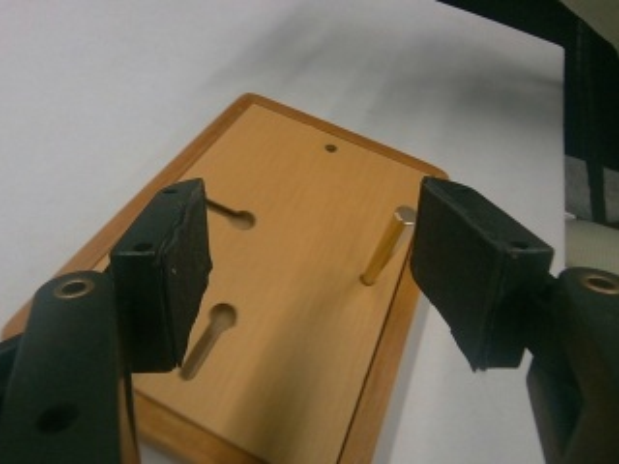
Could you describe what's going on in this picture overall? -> Two dark gripper fingers reach in from the left and right over a light wooden board with a darker wooden border, which rests on a pale surface. A shiny peg stands up from the board, which also has a small round hole and some keyhole-shaped cutouts. Something dark is visible in the upper right corner.
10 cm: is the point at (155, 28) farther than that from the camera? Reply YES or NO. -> YES.
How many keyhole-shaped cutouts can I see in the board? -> Two keyhole-shaped cutouts are visible.
